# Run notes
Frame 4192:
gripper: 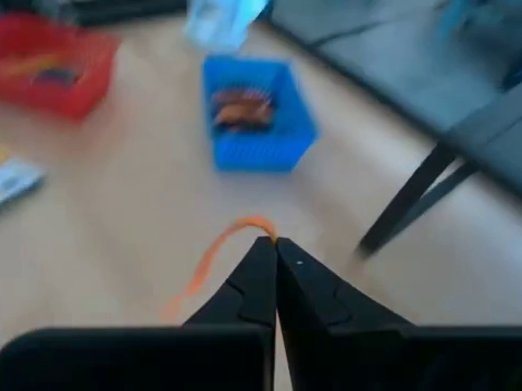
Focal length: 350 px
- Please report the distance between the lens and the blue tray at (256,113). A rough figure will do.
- Approximately 16 in.
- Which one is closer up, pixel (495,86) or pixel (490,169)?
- Pretty sure it's pixel (490,169).
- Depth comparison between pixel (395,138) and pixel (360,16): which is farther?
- The farther one is pixel (360,16).
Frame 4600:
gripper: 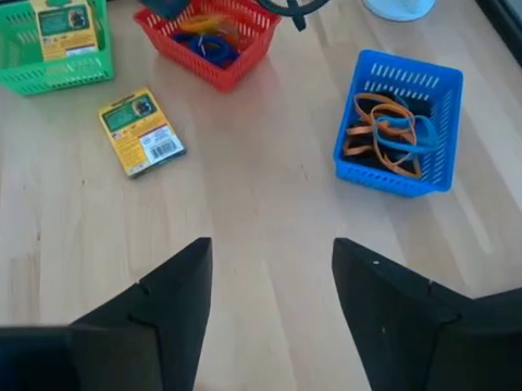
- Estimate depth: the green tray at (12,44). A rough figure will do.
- That's 18 in.
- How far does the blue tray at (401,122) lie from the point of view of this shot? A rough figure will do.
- About 15 in.
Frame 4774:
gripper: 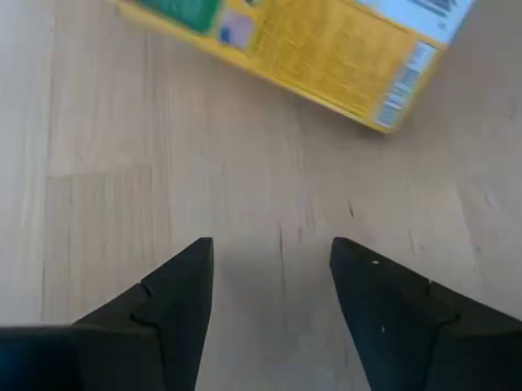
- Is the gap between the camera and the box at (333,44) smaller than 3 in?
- no
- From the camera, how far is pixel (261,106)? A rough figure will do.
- Somewhere near 5 in.
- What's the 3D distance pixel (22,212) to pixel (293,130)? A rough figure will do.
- It comes to 4 in.
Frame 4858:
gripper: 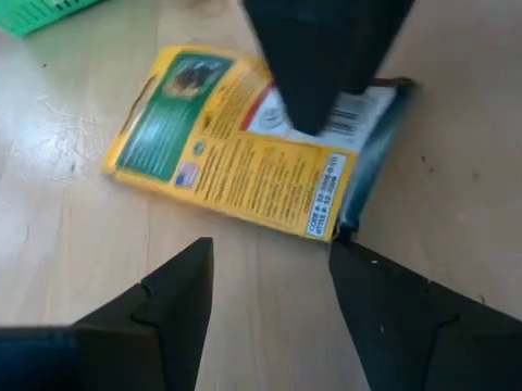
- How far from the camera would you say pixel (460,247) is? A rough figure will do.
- 4 in or so.
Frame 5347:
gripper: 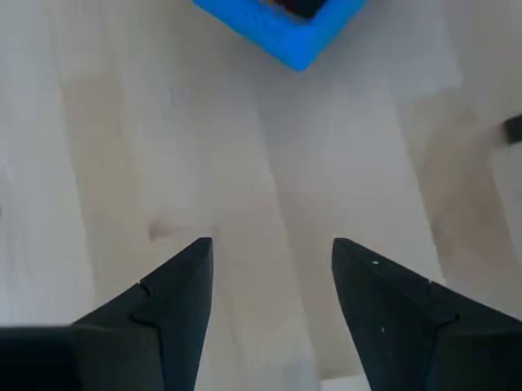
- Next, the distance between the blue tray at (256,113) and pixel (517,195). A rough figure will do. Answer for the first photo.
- roughly 11 in
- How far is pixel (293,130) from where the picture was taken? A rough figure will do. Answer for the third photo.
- 5 in.
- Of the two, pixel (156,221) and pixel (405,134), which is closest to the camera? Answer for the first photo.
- Pixel (156,221) is nearer.
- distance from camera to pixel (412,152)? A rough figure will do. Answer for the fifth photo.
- Around 9 in.
